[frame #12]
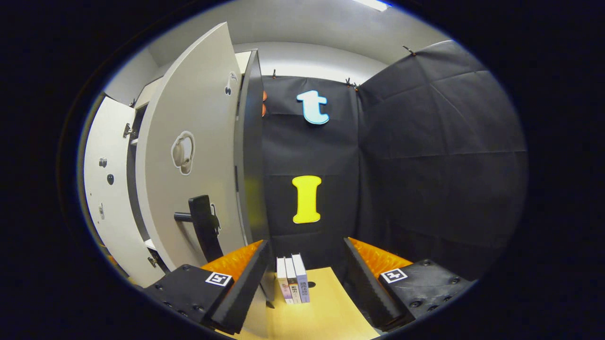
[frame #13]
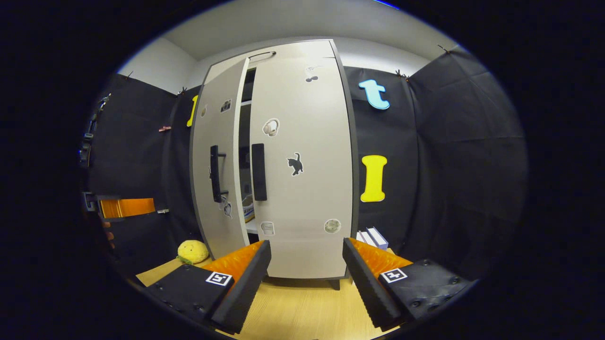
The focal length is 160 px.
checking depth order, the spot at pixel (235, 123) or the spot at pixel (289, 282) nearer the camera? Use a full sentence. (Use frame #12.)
Of the spot at pixel (235, 123) and the spot at pixel (289, 282), the shallower in depth is the spot at pixel (235, 123).
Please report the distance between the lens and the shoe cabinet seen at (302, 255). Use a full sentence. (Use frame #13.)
The range from the camera to the shoe cabinet seen at (302, 255) is 37.5 centimetres.
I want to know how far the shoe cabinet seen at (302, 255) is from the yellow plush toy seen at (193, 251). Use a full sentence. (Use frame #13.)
The shoe cabinet seen at (302, 255) and the yellow plush toy seen at (193, 251) sit about 60.1 centimetres from each other.
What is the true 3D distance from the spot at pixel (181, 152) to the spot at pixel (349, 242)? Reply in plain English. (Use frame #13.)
Straight-line distance, the spot at pixel (181, 152) to the spot at pixel (349, 242): 105.5 centimetres.
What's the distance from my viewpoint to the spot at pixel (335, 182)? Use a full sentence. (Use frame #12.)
The camera is separated from the spot at pixel (335, 182) by 88.9 centimetres.
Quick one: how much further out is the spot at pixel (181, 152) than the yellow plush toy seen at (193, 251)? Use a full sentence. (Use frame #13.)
The depth of the spot at pixel (181, 152) exceeds that of the yellow plush toy seen at (193, 251) by 22.1 centimetres.
